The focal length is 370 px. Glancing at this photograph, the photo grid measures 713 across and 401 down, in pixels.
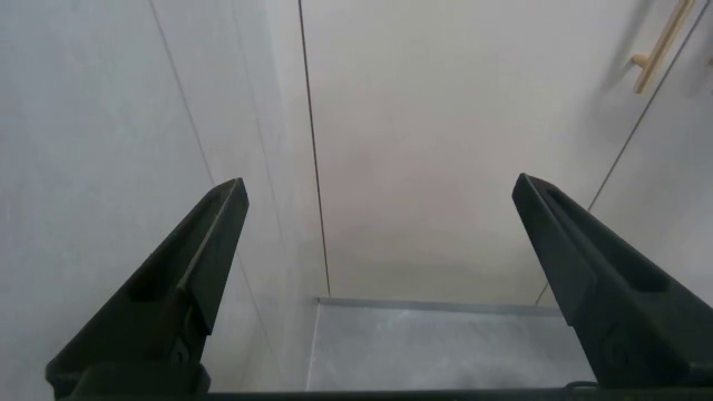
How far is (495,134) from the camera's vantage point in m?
0.50

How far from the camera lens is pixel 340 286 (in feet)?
2.35

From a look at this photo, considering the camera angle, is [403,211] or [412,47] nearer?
[412,47]

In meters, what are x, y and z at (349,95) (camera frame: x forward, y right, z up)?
(0.472, -0.009, 0.143)

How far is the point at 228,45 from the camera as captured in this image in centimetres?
33.1

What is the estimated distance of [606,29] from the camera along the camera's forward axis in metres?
0.41

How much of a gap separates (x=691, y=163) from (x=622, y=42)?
23.7 cm

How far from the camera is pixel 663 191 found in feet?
1.79

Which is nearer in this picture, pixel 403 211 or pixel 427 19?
pixel 427 19

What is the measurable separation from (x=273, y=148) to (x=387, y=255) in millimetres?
300

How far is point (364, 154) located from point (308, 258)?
9.59 inches

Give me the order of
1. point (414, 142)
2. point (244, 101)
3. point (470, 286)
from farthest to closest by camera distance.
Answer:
point (470, 286) → point (414, 142) → point (244, 101)

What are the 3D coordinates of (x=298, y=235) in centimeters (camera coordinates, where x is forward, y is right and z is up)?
(60.1, -9.5, -5.0)

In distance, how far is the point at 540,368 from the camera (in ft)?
2.47

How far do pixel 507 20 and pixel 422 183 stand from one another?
238 millimetres

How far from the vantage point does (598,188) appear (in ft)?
1.80

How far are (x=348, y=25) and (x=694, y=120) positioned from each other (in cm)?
46.7

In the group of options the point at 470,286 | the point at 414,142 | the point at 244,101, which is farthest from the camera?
the point at 470,286

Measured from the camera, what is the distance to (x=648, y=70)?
1.351 ft

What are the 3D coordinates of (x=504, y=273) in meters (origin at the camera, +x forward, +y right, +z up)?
(0.673, 0.275, -0.127)

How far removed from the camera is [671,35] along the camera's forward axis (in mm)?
387

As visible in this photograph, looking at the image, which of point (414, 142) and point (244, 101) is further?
point (414, 142)

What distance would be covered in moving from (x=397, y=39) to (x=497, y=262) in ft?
1.41
